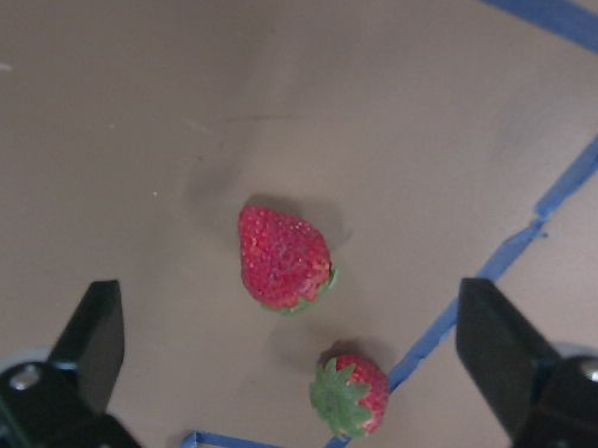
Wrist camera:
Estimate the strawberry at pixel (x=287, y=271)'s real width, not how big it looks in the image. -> The width of the strawberry at pixel (x=287, y=271) is 29 mm.
